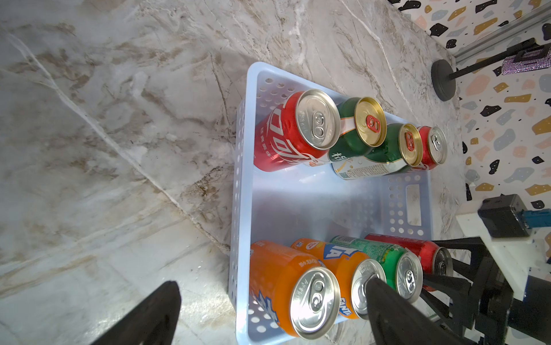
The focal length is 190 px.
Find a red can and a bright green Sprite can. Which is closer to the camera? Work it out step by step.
Red can: at (297, 133), depth ≈ 17.2 cm
Bright green Sprite can: at (400, 264), depth ≈ 22.0 cm
Compare the depths: 17.2 < 22.0
Answer: red can
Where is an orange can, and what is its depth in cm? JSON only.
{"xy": [293, 286], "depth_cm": 15.6}
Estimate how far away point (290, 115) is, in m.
0.17
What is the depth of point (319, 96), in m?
0.18
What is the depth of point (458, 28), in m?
0.57
